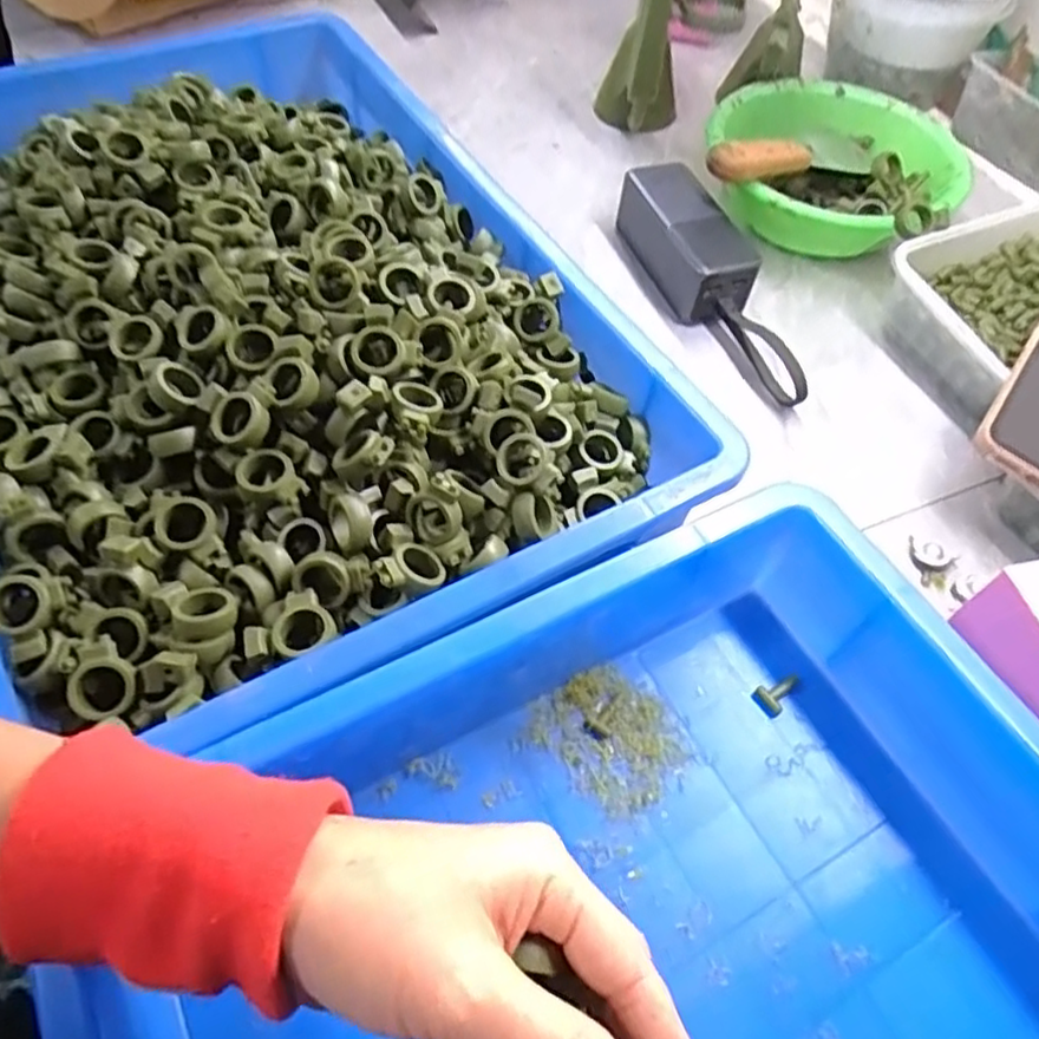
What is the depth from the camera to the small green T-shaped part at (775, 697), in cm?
39.5
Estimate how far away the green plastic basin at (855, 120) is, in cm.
62.8
